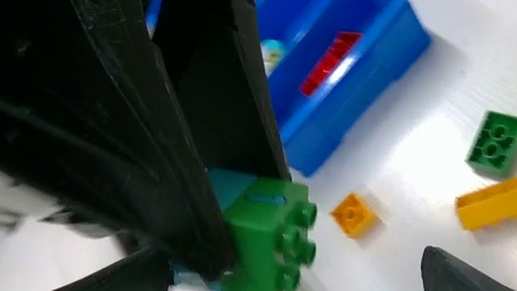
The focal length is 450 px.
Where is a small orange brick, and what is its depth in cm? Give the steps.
Pixel: (352, 214)
Edges: (341, 203), (368, 230)
Apparent size = √((368 - 341)² + (230 - 203)²) = 38 px
Actual size ≈ 3.6 cm
Depth = focal length · actual size / apparent size = 450 · 3.6 / 38 = 42.6 cm
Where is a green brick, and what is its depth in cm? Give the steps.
Pixel: (496, 146)
Edges: (485, 173), (508, 115)
Apparent size = √((508 - 485)² + (173 - 115)²) = 62 px
Actual size ≈ 5.1 cm
Depth = focal length · actual size / apparent size = 450 · 5.1 / 62 = 37.0 cm
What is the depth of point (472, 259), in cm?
37.1
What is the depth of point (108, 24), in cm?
9.8
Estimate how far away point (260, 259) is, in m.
0.14
